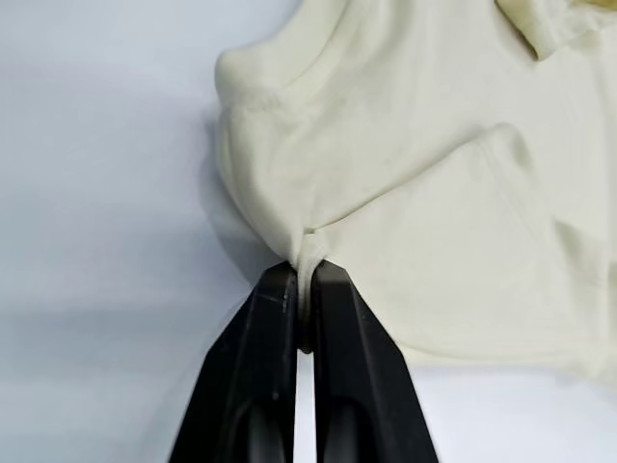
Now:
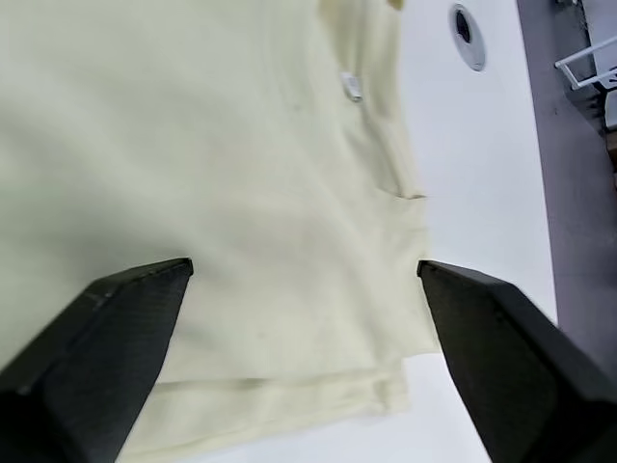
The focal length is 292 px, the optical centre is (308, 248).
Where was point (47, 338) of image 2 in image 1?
on the gripper
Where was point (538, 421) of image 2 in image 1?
on the gripper
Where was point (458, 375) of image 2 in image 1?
on the gripper
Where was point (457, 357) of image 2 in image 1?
on the gripper
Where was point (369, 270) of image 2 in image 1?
out of view
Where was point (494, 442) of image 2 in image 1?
on the gripper
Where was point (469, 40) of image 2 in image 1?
out of view
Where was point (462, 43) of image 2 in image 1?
out of view
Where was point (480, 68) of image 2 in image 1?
out of view
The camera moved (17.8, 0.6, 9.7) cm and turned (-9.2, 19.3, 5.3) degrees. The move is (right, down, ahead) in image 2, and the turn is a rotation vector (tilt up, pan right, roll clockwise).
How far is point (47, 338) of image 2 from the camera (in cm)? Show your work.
In image 1: it moves with the camera, so can't triangulate
Depth ~ 5.4 cm
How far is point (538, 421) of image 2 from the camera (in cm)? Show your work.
In image 1: it moves with the camera, so can't triangulate
Depth ~ 5.3 cm
